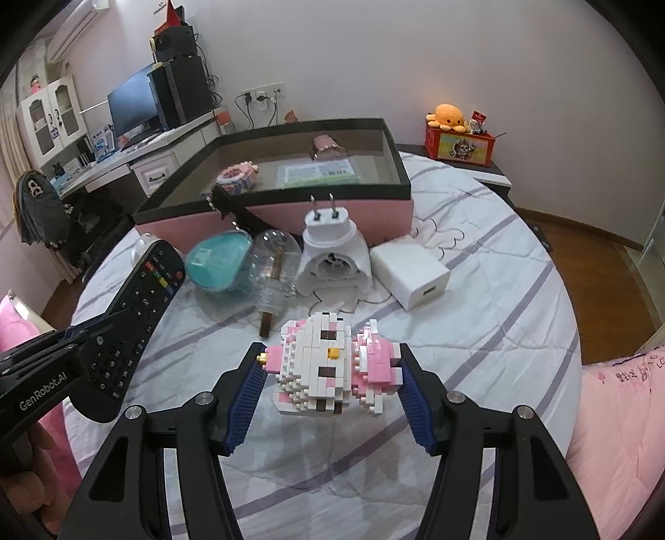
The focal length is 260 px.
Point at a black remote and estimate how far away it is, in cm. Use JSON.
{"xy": [156, 280], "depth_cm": 16.8}
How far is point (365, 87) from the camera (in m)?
1.013
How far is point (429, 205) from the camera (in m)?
0.252
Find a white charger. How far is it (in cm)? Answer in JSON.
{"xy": [402, 265], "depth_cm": 17.5}
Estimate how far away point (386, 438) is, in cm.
11.8
